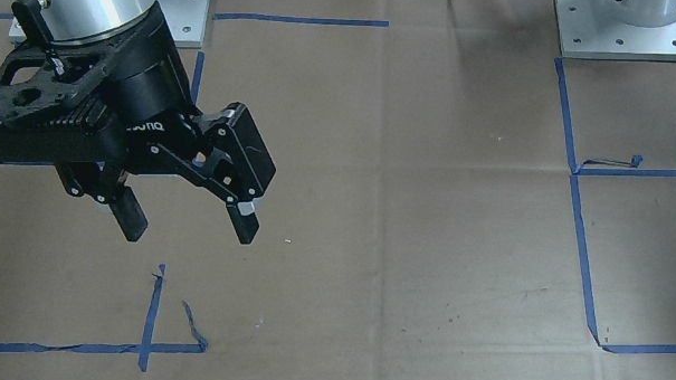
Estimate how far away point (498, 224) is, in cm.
94.2
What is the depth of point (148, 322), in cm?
85.7
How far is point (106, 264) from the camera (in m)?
0.888
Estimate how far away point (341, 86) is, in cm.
103.1
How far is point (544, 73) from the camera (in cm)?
105.3
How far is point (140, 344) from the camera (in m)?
0.840
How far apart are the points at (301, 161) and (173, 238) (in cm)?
17.9
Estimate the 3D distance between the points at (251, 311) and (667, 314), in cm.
47.1
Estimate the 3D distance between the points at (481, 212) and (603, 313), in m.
0.189
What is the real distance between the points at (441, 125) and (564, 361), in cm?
34.6
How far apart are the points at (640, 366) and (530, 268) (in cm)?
16.5
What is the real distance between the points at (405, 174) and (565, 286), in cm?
23.9
